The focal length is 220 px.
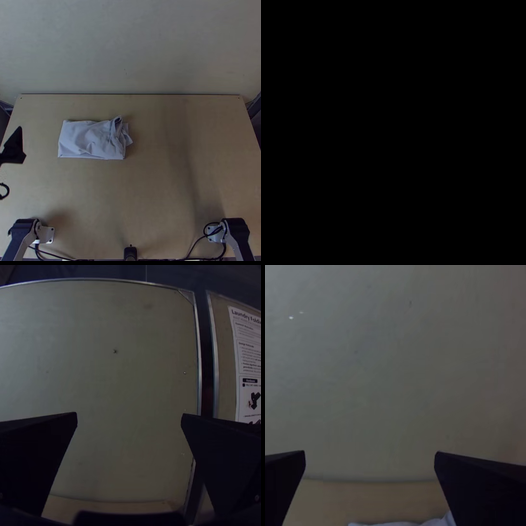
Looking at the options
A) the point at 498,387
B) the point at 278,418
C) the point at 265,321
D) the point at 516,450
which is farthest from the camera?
the point at 516,450

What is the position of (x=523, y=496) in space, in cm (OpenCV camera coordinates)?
(3.7, 2.8, 5.0)

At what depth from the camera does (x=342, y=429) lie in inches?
23.49

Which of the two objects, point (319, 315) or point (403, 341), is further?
point (403, 341)

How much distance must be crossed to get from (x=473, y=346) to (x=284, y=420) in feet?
1.91

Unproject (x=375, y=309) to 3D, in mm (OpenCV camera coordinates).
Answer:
(-48, -221, 529)

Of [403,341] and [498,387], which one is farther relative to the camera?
[498,387]

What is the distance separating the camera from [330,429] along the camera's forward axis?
590mm

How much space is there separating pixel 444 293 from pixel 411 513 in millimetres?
604

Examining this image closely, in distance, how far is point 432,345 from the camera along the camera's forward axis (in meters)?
0.58

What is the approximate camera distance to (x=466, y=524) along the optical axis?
7.3 centimetres

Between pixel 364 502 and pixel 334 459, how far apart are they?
0.16m

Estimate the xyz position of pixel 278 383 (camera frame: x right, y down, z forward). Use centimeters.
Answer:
(-30.8, -3.4, 52.5)

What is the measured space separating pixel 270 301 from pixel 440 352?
47.3 cm

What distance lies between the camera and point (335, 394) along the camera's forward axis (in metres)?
0.57

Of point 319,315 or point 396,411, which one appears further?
point 396,411

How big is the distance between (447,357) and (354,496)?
469 millimetres

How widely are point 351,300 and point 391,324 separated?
4.78 inches

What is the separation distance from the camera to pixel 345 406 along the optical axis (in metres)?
0.58

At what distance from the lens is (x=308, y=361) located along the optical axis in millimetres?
528

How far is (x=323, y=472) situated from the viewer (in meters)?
0.62

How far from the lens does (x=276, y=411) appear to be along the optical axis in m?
0.54

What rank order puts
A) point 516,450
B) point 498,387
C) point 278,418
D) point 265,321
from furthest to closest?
point 516,450, point 498,387, point 278,418, point 265,321
